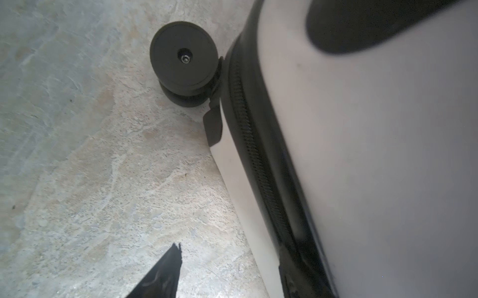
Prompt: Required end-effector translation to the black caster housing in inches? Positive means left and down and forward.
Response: [+1, -4, +4]

